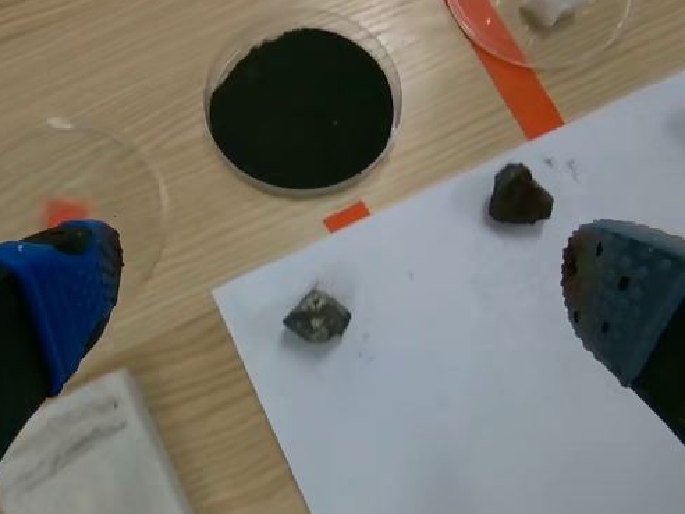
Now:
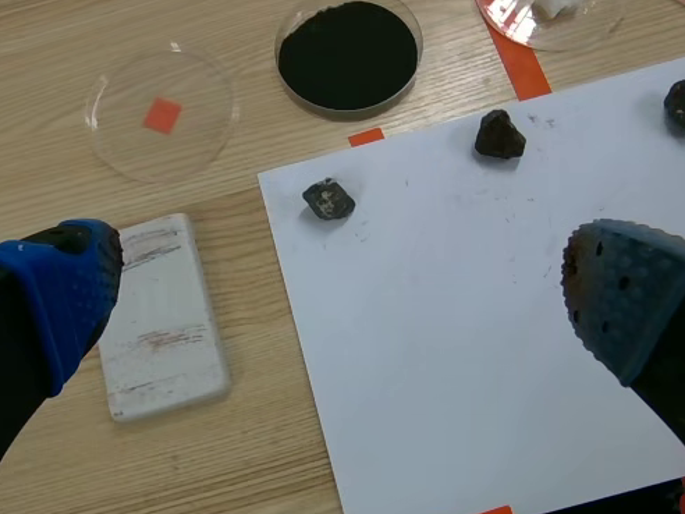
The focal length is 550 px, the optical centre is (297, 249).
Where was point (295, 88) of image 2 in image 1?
[240, 164]
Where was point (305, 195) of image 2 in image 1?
[287, 324]
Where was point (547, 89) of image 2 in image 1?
[559, 121]
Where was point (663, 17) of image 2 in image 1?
[675, 10]
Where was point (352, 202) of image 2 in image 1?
[346, 312]
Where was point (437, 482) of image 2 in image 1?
out of view
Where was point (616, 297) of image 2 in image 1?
on the gripper
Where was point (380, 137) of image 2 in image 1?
[365, 214]
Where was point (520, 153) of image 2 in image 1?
[547, 215]
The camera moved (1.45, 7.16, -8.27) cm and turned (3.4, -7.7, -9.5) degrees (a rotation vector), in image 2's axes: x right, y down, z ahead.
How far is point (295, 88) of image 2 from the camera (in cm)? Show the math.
In image 1: (240, 164)
Lens distortion: small
Without the rotation = (240, 164) rotated by (-3.4, 7.7, 9.5) degrees = (326, 195)
Parallax in y = 195 - 88 = 107 px
Pixels from centre = 195 - 249 = -54 px
Depth = (focal length * move down - pixels from centre * move ahead) / parallax = (550 * 7.16 - (-54) * (-8.27)) / 107 = (3938 - 446.58) / 107 = 3491.42 / 107 = 32.6 cm
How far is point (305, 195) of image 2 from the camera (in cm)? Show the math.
In image 1: (287, 324)
Lens distortion: small
Without the rotation = (287, 324) rotated by (-3.4, 7.7, 9.5) degrees = (346, 361)
Parallax in y = 361 - 195 = 166 px
Pixels from centre = 361 - 249 = 112 px
Depth = (focal length * move down - pixels from centre * move ahead) / parallax = (550 * 7.16 - 112 * (-8.27)) / 166 = (3938 - (-926.24)) / 166 = 4864.24 / 166 = 29.3 cm
